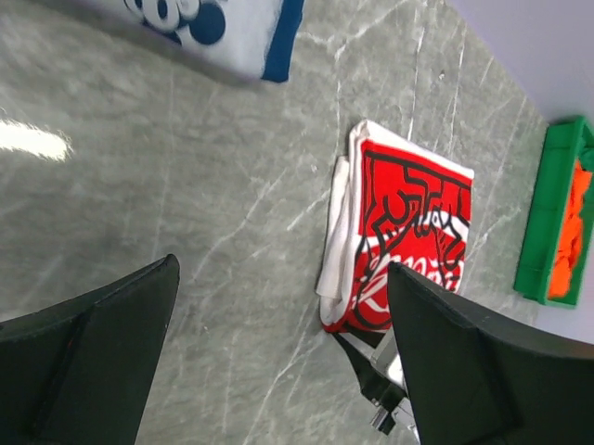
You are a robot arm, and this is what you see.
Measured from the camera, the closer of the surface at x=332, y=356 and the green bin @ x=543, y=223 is the surface at x=332, y=356.
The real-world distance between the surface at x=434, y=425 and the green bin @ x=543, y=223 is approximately 75.6cm.
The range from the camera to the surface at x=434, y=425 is 9.6cm.
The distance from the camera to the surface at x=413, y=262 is 43.0cm.
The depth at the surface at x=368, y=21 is 38.3cm.
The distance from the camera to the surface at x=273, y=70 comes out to 27.0cm.
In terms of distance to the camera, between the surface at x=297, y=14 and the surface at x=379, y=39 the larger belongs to the surface at x=379, y=39.
